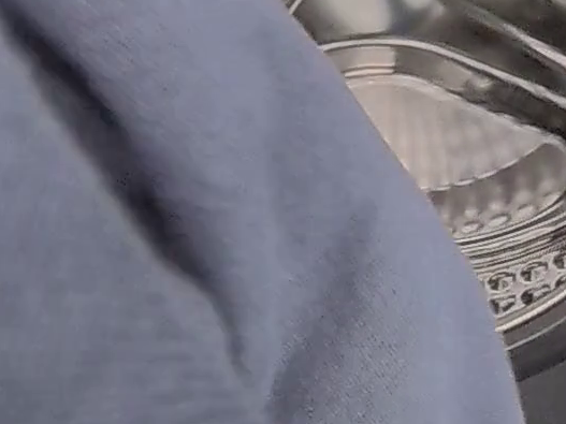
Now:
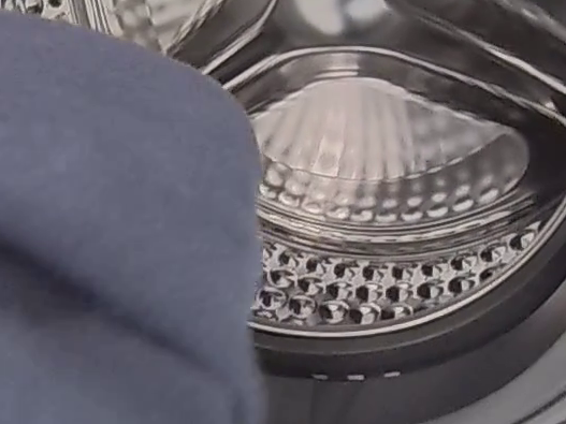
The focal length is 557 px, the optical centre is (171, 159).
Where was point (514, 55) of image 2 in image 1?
[562, 53]
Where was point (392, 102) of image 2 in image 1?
[426, 105]
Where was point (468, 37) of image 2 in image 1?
[513, 31]
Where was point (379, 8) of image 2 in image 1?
out of view
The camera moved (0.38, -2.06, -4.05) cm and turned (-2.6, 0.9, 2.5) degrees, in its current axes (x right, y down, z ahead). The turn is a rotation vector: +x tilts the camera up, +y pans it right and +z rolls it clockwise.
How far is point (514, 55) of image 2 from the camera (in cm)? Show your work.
Match in image 1: (562, 53)
Lens distortion: too large to triangulate
Depth ≈ 38.1 cm
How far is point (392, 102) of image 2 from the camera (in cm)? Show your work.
Match in image 1: (426, 105)
Lens distortion: too large to triangulate
Depth ≈ 44.3 cm
